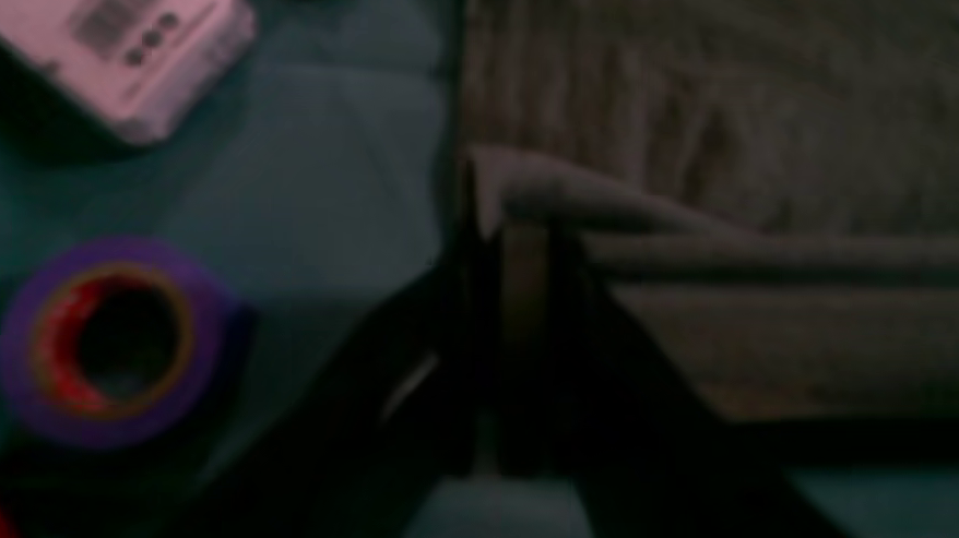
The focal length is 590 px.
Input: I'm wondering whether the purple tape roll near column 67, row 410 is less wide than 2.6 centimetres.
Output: No
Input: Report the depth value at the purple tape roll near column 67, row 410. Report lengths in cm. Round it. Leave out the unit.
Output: 14
